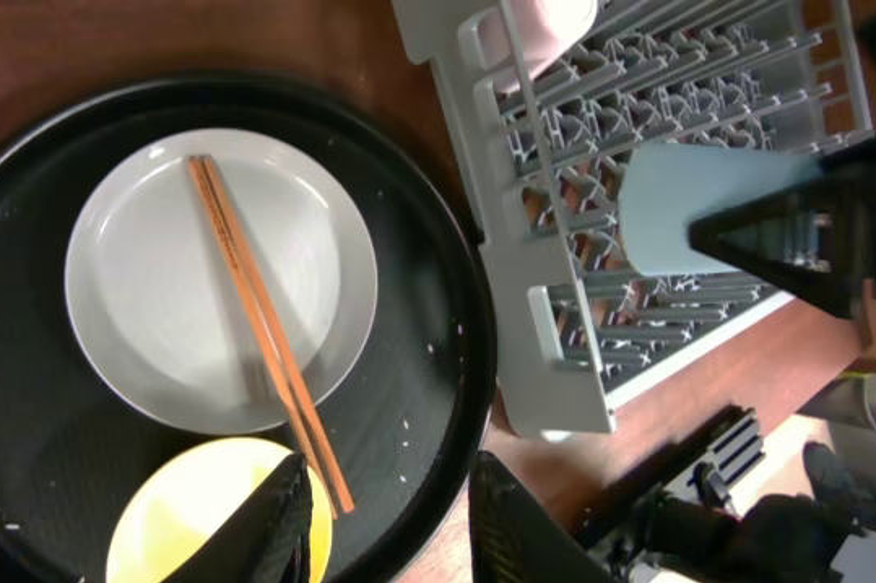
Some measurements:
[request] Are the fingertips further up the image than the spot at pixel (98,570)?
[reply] Yes.
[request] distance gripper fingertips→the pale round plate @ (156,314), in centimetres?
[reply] 26.6 cm away.
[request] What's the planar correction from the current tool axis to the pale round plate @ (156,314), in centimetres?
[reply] You'd move 14.4 cm left and 7.9 cm down.
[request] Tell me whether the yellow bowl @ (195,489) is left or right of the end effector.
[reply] Confirmed: left.
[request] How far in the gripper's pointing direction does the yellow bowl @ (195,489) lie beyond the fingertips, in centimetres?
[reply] Around 15.4 cm to go.
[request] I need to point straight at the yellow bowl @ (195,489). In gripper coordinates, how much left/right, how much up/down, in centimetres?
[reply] Go 11.6 cm left and 16.6 cm down.
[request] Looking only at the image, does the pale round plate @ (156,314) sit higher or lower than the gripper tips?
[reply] The pale round plate @ (156,314) is higher in the image.
